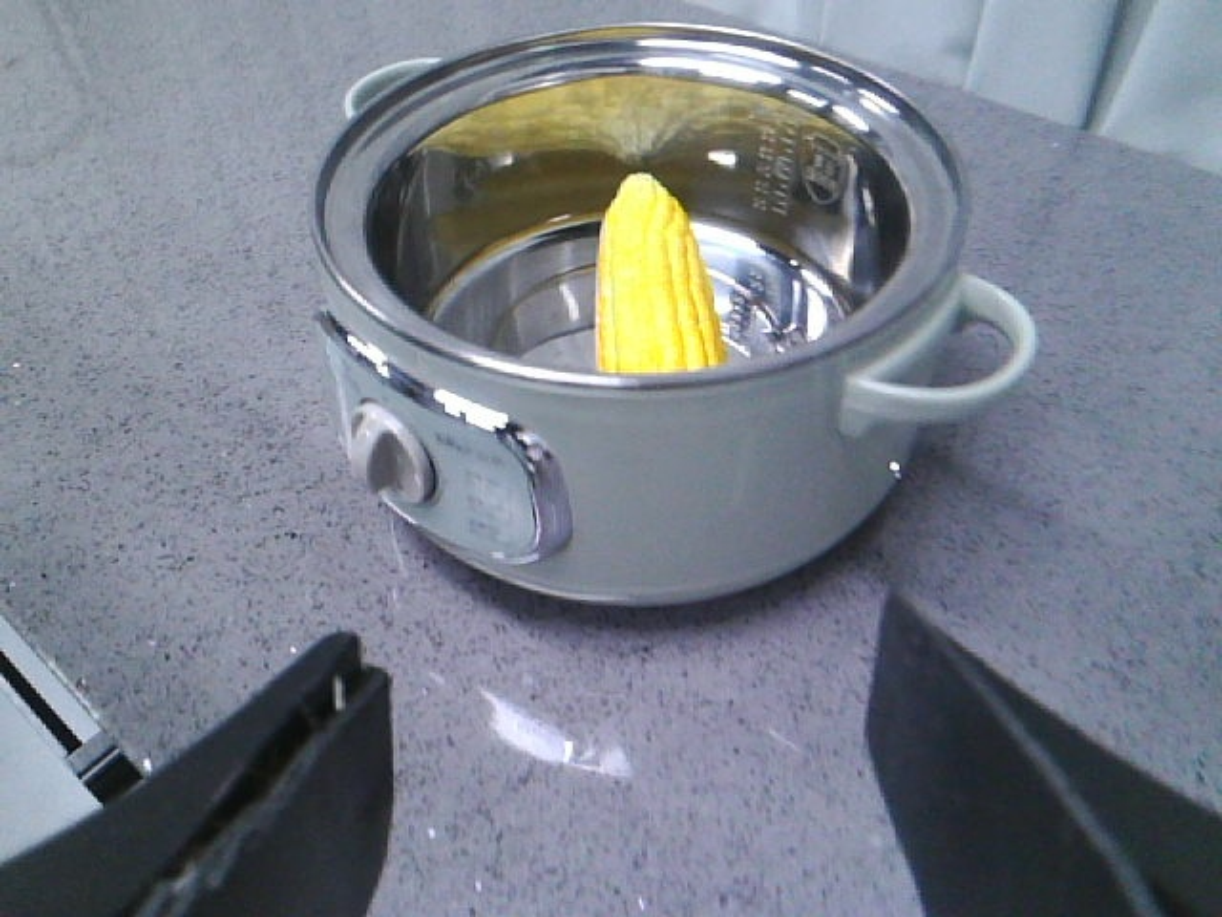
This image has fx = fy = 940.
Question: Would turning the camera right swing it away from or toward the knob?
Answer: away from

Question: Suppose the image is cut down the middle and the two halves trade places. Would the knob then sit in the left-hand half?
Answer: no

